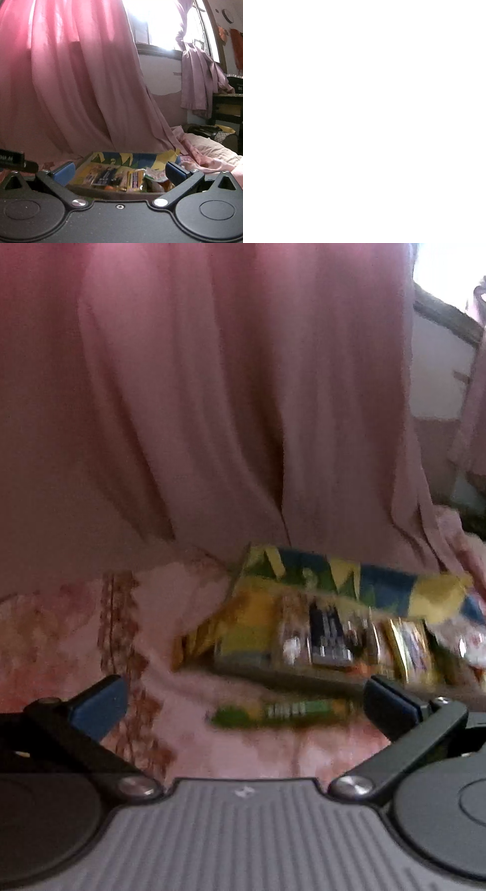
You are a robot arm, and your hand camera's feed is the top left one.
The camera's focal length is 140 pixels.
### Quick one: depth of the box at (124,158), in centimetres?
In this image, the depth of the box at (124,158) is roughly 54.8 centimetres.

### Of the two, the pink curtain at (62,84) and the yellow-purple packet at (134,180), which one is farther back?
Comparing the yellow-purple packet at (134,180) and the pink curtain at (62,84), the more distant object is the pink curtain.

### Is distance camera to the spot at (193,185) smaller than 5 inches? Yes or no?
Yes.

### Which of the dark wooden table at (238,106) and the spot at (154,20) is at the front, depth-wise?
From the camera's viewpoint, the closer of the dark wooden table at (238,106) and the spot at (154,20) is the dark wooden table at (238,106).

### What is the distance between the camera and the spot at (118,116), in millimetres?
The camera is separated from the spot at (118,116) by 696 millimetres.

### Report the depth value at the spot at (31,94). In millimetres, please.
The spot at (31,94) is at a depth of 582 millimetres.

